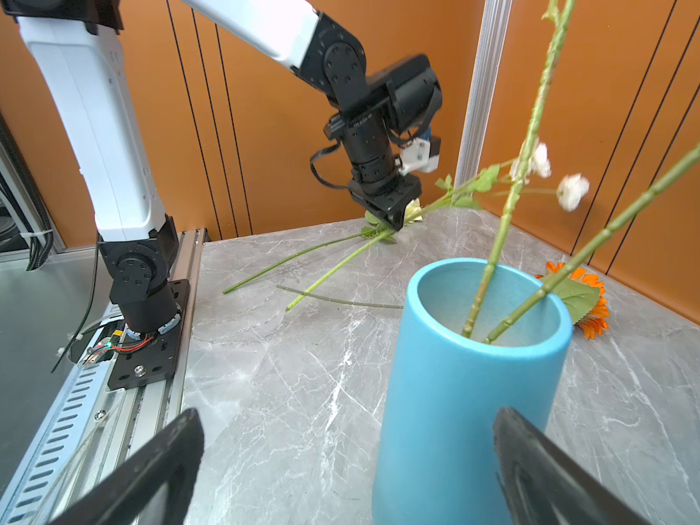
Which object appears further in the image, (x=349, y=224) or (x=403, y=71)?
(x=349, y=224)

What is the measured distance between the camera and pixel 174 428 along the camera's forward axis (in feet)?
0.28

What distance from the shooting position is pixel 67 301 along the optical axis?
1.590 ft

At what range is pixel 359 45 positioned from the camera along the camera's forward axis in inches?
11.86

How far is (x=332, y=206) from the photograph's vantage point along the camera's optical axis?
0.78 meters

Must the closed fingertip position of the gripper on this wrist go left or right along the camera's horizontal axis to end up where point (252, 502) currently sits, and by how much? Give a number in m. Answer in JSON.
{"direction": "left", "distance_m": 0.083}

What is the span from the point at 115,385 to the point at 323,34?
0.43 metres

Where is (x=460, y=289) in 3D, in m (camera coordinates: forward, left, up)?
(0.173, -0.065, -0.015)

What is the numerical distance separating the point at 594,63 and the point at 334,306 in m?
0.62

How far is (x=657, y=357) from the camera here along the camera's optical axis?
0.39m

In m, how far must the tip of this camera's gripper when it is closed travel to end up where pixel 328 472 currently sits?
0.23

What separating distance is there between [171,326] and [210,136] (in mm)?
394

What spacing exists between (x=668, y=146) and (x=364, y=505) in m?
0.65

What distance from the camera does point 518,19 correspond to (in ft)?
2.13

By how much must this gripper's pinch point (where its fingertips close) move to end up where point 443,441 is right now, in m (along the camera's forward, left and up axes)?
(0.042, -0.045, -0.029)

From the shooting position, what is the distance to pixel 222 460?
0.942 ft

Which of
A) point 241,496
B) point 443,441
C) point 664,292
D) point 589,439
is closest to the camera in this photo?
point 443,441

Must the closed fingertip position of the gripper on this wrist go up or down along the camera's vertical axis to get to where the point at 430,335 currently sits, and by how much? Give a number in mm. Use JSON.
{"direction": "up", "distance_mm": 18}

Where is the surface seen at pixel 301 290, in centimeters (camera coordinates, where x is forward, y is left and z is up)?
(50.5, 8.4, -4.4)

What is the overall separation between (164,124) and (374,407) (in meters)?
0.63

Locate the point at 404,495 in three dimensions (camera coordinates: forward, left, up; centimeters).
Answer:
(16.9, -3.0, -12.3)

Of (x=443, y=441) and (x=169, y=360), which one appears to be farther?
(x=169, y=360)

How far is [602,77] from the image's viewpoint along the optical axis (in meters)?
0.52

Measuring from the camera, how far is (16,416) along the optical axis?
322mm

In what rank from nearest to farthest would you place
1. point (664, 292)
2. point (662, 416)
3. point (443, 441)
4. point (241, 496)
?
point (443, 441) → point (241, 496) → point (662, 416) → point (664, 292)

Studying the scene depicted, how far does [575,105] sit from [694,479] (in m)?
0.57
